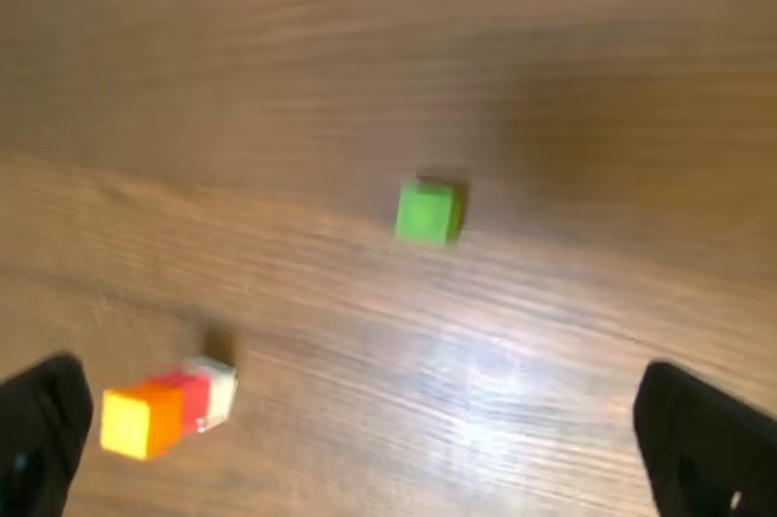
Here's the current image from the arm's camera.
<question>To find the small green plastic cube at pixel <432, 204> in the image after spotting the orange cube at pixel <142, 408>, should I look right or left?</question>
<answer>right</answer>
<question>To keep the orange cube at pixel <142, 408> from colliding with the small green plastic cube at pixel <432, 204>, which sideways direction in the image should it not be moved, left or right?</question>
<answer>right</answer>
